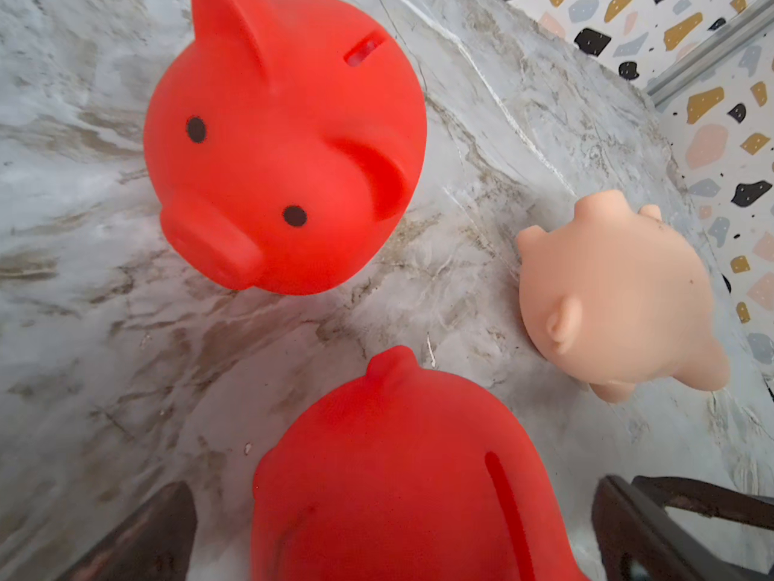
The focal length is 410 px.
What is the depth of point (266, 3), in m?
0.11
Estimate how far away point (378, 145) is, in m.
0.12
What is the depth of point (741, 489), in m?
0.37
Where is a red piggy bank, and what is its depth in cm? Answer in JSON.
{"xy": [284, 138], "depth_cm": 12.1}
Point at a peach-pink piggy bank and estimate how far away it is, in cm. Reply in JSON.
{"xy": [614, 279], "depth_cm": 22.1}
